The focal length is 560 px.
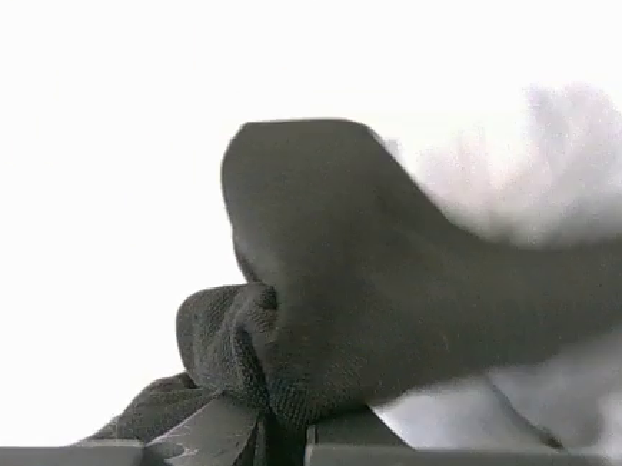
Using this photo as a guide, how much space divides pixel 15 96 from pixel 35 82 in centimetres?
3.0

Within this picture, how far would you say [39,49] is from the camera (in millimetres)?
511

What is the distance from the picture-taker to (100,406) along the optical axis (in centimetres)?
48.1

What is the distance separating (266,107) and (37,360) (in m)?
0.306

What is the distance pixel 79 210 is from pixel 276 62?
23.3 centimetres

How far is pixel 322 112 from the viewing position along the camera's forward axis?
1.637 ft

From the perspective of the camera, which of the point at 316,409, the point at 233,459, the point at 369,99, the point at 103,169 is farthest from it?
the point at 103,169

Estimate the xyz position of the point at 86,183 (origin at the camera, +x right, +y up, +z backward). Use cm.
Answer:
(-21.4, 4.7, -54.4)

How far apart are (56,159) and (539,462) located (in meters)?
0.587

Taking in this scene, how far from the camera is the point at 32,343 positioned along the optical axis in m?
0.498

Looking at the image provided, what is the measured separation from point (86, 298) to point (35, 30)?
0.234 meters

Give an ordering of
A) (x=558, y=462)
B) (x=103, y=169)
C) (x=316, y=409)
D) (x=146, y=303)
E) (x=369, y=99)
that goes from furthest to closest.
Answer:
(x=103, y=169) → (x=146, y=303) → (x=369, y=99) → (x=316, y=409) → (x=558, y=462)

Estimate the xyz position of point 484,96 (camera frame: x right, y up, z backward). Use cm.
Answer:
(13.4, 10.5, -43.8)

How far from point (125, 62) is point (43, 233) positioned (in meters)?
0.175

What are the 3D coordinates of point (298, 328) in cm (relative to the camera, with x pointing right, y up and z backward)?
(-0.3, -2.2, -13.0)

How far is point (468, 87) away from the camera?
44.2cm

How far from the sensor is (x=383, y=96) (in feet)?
1.519

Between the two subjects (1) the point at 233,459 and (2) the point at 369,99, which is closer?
(1) the point at 233,459

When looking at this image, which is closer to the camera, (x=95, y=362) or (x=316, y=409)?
(x=316, y=409)

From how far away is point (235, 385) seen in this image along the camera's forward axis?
10.5 cm

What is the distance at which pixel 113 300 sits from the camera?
508 mm

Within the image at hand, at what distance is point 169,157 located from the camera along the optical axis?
55.0 centimetres

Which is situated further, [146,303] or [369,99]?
[146,303]
